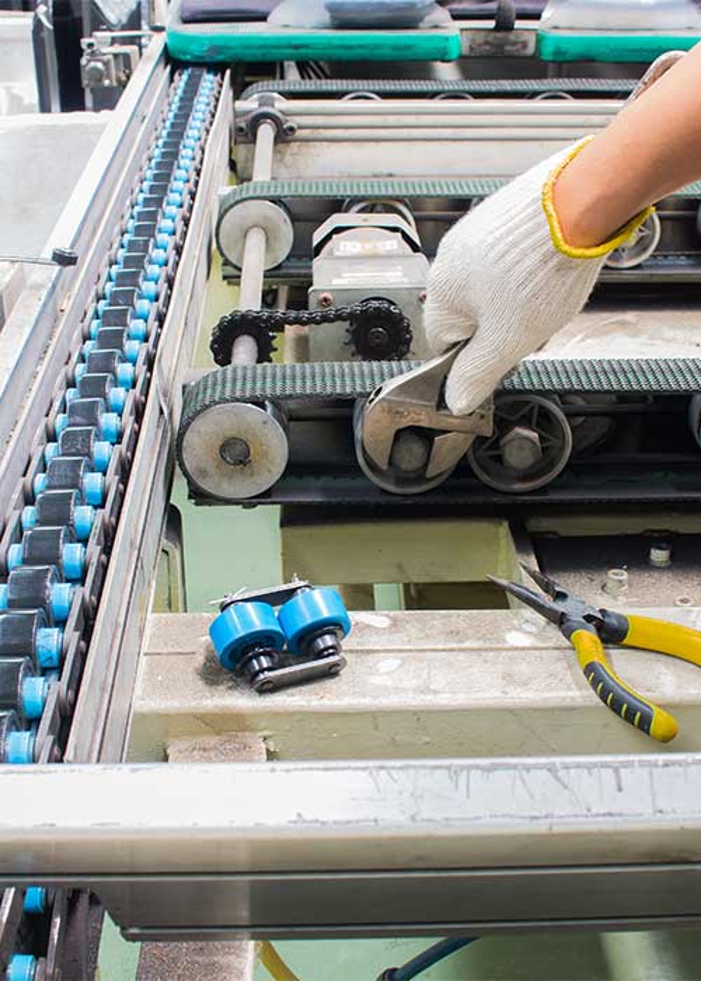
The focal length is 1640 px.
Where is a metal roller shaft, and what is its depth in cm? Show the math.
Position in the image: (254, 251)
Opposite edges: (243, 363), (268, 122)
Size in pixels = √((268 − 243)² + (363 − 122)²) = 242 px
True size ≈ 19.9 cm
Distance = focal length × true size / size in pixels = 1640 × 19.9 / 242 = 134.9 cm
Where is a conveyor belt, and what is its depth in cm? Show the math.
Position in the image: (440, 87)
Opposite edges: (241, 93), (634, 84)
Size in pixels = √((634 − 241)² + (93 − 84)²) = 393 px
True size ≈ 43.5 cm
Distance = focal length × true size / size in pixels = 1640 × 43.5 / 393 = 181.5 cm
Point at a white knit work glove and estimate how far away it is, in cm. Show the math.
Position in the image: (508, 280)
Opposite edges: (446, 401), (589, 138)
Size in pixels = √((589 − 446)² + (401 − 138)²) = 299 px
True size ≈ 17.2 cm
Distance = focal length × true size / size in pixels = 1640 × 17.2 / 299 = 94.3 cm
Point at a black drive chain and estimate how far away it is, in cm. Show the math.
Position in the image: (361, 318)
Opposite edges: (212, 331), (410, 327)
Size in pixels = √((410 − 212)² + (331 − 327)²) = 198 px
True size ≈ 14.8 cm
Distance = focal length × true size / size in pixels = 1640 × 14.8 / 198 = 122.6 cm
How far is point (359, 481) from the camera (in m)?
1.143
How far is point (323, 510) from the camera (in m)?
1.155
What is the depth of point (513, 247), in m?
0.916
